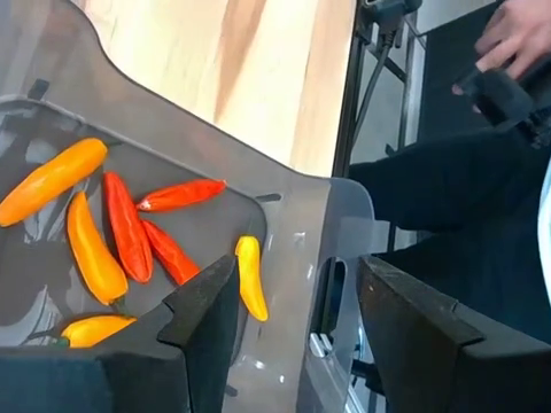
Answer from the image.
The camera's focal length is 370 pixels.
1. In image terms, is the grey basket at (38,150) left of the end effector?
Yes.
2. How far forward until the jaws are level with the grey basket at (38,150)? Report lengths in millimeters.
That'd be 78 mm.
